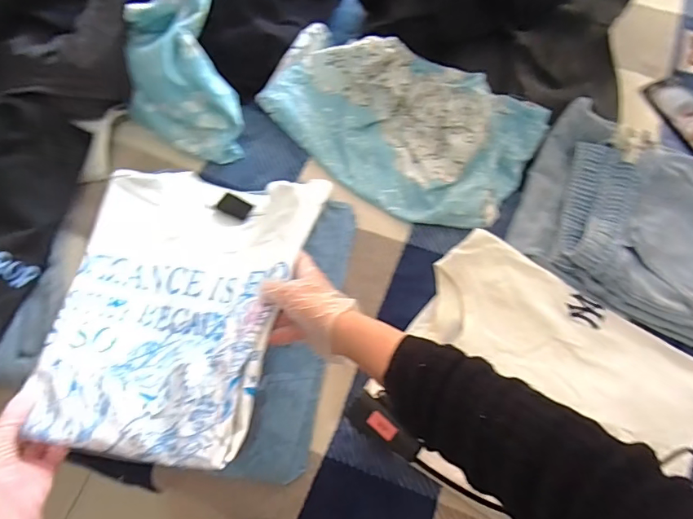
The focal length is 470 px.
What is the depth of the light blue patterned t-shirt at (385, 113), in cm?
65.7
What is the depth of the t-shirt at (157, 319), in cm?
54.0
